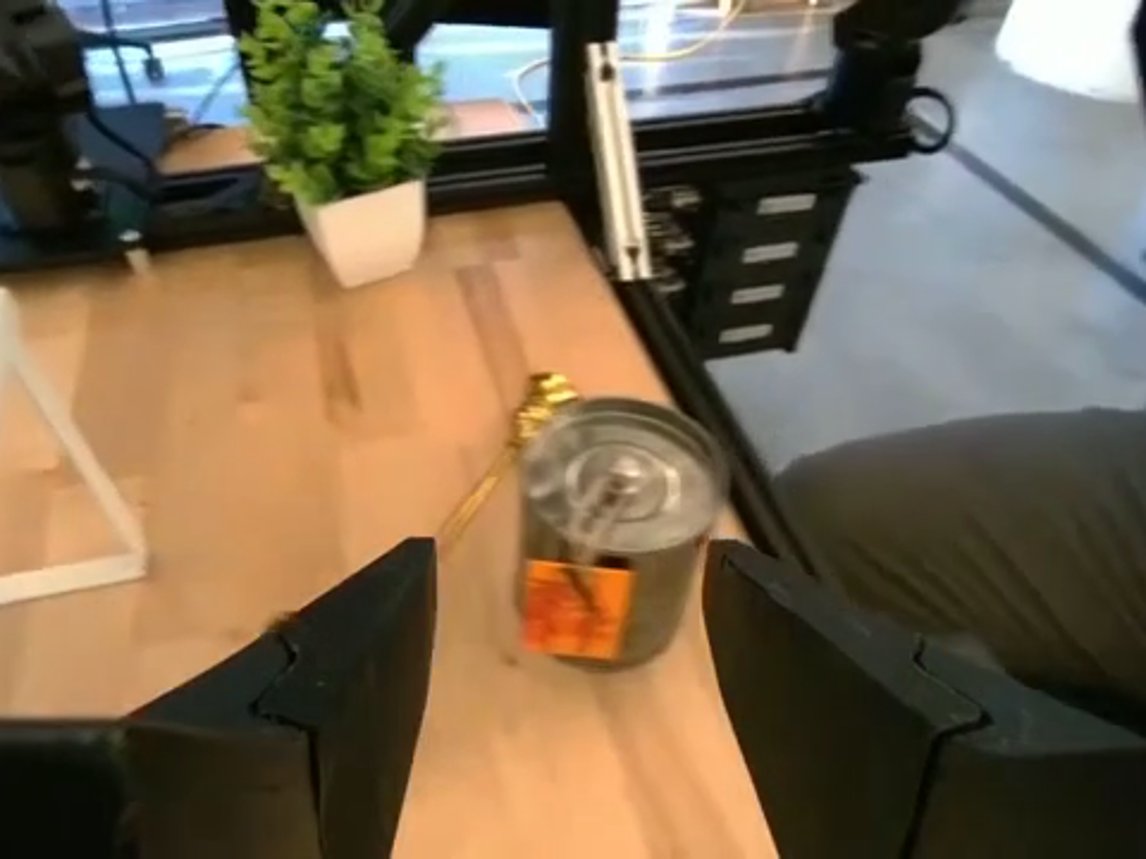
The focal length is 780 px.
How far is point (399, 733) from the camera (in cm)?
8.5
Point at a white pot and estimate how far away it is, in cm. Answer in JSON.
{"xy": [364, 227], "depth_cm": 47.2}
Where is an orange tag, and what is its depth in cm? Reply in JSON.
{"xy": [567, 631], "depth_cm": 28.6}
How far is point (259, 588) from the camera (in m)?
0.355
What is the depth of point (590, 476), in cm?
28.8
